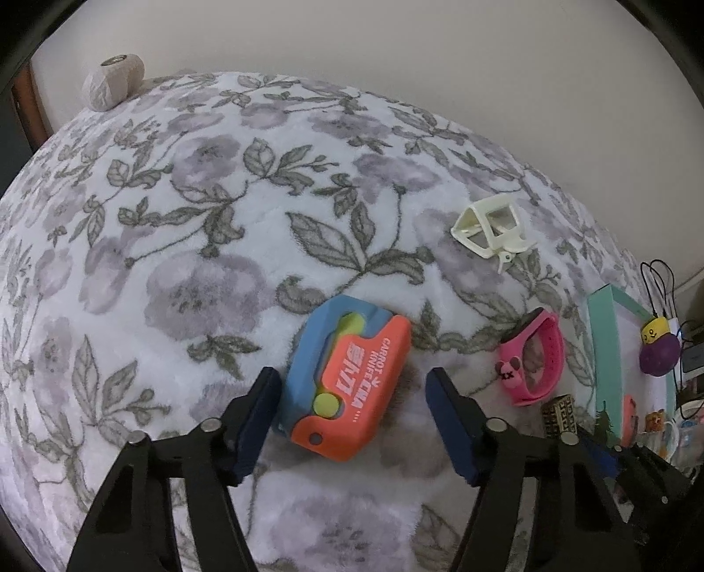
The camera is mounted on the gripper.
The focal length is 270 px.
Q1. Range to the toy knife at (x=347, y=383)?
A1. About 10cm

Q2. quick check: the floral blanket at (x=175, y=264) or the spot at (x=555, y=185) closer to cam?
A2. The floral blanket at (x=175, y=264)

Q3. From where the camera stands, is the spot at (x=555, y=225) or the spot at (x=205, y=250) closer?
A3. The spot at (x=205, y=250)

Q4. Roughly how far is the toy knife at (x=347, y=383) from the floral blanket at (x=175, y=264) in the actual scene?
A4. About 12cm

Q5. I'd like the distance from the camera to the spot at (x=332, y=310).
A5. About 12cm

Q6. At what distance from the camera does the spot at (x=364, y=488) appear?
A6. About 10cm

